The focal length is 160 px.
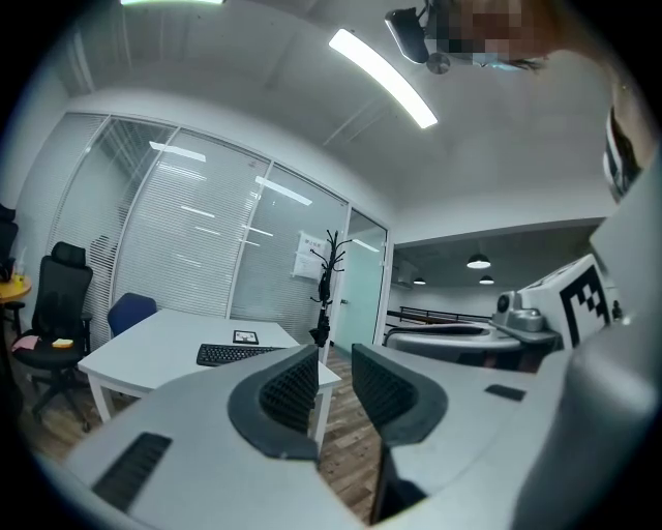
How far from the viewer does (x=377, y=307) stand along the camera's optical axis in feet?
7.343

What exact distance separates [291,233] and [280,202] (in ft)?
1.132

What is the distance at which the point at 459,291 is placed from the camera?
4444mm

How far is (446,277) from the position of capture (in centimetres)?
489.2

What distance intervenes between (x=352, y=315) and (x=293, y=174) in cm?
201.5

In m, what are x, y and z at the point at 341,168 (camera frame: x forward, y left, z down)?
(2.009, -0.146, -1.360)

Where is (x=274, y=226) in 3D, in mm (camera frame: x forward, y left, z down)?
(1454, 560, -368)

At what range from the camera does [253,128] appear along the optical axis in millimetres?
1320

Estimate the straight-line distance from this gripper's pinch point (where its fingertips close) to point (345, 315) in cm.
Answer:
226.9

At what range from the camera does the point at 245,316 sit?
1242 millimetres

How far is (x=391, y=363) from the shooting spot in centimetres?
7.0

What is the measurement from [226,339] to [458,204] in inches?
111.63

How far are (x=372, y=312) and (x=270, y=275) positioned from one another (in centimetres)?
155.7

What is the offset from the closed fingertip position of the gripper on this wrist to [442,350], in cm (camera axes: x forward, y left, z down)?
(-1.6, -7.5, 1.2)

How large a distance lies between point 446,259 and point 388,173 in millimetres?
3973

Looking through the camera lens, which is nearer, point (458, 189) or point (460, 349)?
point (460, 349)

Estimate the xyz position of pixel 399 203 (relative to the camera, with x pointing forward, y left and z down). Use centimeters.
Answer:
(265.6, -127.0, -112.2)

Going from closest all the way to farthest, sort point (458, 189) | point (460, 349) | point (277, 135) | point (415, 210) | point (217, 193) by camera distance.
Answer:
point (460, 349) < point (217, 193) < point (277, 135) < point (458, 189) < point (415, 210)

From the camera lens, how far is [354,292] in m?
2.104

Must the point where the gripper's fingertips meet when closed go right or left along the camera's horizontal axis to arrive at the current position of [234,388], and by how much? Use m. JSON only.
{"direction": "left", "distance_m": 0.048}

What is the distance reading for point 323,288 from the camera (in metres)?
1.424

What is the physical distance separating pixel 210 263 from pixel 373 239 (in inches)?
83.89

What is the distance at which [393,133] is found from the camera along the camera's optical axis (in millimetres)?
1932

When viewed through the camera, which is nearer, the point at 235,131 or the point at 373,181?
the point at 235,131

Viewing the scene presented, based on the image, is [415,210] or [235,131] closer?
[235,131]

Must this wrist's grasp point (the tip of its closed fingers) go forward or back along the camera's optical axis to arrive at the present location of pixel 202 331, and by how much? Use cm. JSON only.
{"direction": "forward", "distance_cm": 60.6}

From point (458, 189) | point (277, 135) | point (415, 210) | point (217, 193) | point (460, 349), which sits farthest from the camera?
point (415, 210)
